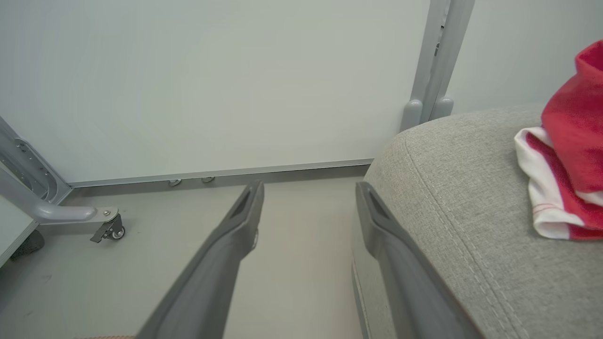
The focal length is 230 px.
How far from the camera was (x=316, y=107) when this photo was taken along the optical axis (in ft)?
1.650

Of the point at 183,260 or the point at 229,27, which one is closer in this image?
the point at 229,27

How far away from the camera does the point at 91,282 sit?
0.491m

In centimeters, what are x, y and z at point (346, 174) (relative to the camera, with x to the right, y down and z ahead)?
(13.3, 1.8, 66.9)

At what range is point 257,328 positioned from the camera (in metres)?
0.402

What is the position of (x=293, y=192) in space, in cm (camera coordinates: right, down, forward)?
(-1.9, 6.6, 63.6)

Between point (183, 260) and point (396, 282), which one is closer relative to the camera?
point (396, 282)

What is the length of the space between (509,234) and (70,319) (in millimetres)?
713

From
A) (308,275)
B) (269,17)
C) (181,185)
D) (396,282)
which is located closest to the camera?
(396,282)

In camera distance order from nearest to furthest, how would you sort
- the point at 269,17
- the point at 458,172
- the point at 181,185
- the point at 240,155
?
the point at 458,172 < the point at 269,17 < the point at 240,155 < the point at 181,185

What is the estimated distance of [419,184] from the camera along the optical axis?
0.203m

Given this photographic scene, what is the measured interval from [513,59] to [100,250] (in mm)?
1017

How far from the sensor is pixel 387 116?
1.706 ft

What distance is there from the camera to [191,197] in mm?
661

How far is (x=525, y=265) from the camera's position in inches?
4.99

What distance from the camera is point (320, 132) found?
0.545 m

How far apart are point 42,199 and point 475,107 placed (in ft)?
3.612

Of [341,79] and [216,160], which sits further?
[216,160]

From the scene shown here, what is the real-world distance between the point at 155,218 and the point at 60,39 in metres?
0.435

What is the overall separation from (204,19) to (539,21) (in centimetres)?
60.4

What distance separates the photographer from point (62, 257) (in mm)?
543

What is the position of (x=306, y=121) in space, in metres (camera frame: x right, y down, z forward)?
(0.013, -0.107, 0.526)

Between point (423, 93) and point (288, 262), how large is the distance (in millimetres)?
461
